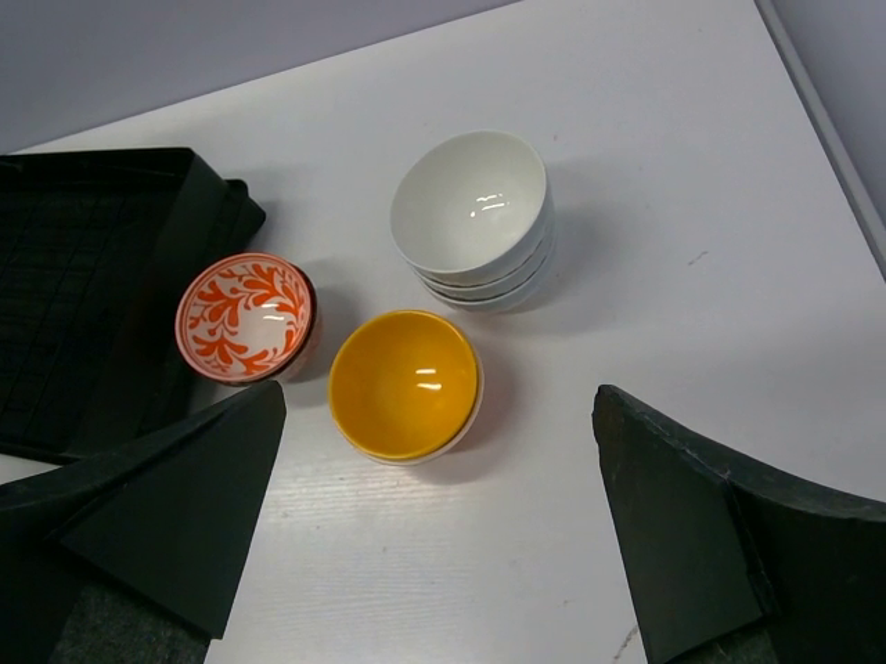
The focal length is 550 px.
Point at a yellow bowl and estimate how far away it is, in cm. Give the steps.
Position in the image: (406, 383)
Endpoints: (328, 386), (481, 386)
Span in pixels = 481 - 328 = 153 px
True span ~ 11.3 cm
Distance = focal length * true span / span in pixels = 550 * 11.3 / 153 = 40.6 cm
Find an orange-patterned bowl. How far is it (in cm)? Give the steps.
Position in the image: (245, 316)
Endpoints: (213, 380), (275, 256)
Span in pixels = sqrt((275 - 213)**2 + (380 - 256)**2) = 139 px
True span ~ 11.5 cm
Distance = focal length * true span / span in pixels = 550 * 11.5 / 139 = 45.5 cm
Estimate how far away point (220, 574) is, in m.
0.112
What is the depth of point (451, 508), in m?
0.416
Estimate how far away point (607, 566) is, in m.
0.375
